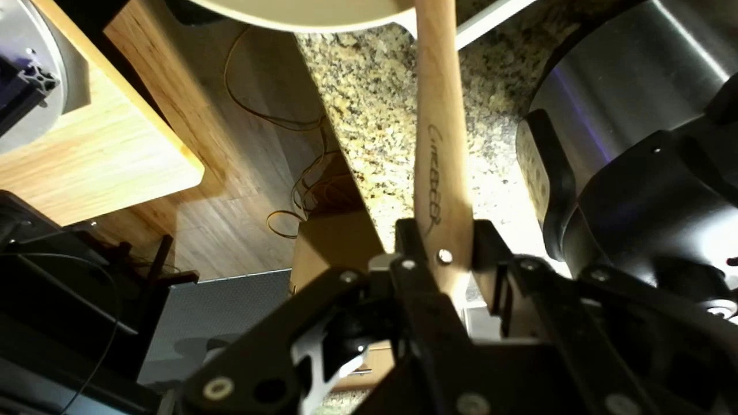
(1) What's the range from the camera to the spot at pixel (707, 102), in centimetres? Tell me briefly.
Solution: Close to 27.5 centimetres.
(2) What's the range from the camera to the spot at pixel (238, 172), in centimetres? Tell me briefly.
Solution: Close to 174.8 centimetres.
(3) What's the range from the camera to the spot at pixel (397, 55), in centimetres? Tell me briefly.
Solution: Close to 41.6 centimetres.
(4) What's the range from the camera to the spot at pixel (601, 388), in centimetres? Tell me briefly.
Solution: Close to 7.3 centimetres.
